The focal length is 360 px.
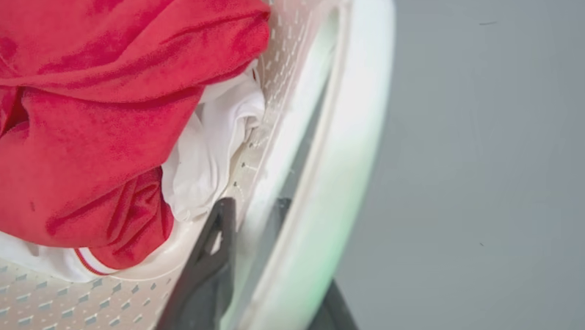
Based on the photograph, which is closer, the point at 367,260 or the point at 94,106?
the point at 94,106

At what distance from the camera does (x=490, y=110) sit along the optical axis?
1.022 feet

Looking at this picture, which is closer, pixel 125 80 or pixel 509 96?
pixel 125 80

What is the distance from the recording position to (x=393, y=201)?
11.78 inches

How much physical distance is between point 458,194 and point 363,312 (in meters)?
0.121

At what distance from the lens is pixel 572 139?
0.315 m

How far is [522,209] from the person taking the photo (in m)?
0.307

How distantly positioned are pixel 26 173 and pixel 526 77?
0.357 metres

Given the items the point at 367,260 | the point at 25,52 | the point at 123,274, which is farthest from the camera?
the point at 367,260

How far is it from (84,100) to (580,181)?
36.3 cm

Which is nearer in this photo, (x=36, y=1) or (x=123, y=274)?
(x=36, y=1)

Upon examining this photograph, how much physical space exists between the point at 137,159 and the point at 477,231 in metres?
0.266

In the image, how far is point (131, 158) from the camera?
15.5 centimetres

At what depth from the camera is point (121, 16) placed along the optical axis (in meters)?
0.151

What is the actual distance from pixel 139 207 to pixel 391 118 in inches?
8.32

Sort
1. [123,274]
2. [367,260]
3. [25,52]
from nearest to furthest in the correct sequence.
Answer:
[25,52], [123,274], [367,260]

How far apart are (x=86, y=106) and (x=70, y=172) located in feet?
0.099

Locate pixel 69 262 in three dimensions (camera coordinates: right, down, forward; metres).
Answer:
(-0.114, 0.050, 0.171)

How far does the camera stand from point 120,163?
15.3 centimetres

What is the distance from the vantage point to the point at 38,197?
0.484 ft

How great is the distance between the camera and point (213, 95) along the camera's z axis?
17.8 cm

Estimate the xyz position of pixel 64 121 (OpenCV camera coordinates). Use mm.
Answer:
(-100, -20, 150)

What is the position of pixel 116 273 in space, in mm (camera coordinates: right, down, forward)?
(-94, 57, 180)
